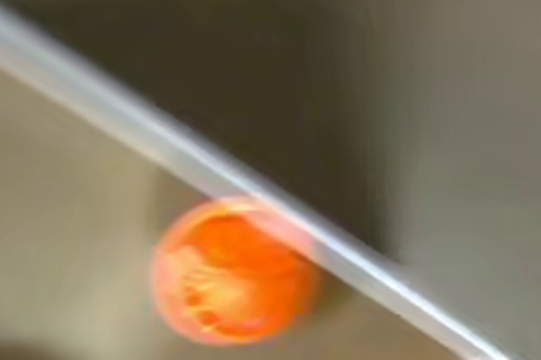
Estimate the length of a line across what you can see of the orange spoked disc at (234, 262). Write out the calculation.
Real size ≈ 5.1 cm
Opposite edges: (234, 198), (234, 343)
Size in the image = 343 - 198 = 145 px
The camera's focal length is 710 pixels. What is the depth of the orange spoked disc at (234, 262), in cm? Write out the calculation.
Distance from the camera = focal length · real size / size in the image = 710 · 5.1 / 145 = 25.0 cm
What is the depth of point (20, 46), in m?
0.245
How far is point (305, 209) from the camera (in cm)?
26.4
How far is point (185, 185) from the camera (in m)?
0.260
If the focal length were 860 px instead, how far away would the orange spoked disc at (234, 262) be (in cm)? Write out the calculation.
Distance from the camera = focal length · real size / size in the image = 860 · 5.1 / 145 = 30.2 cm
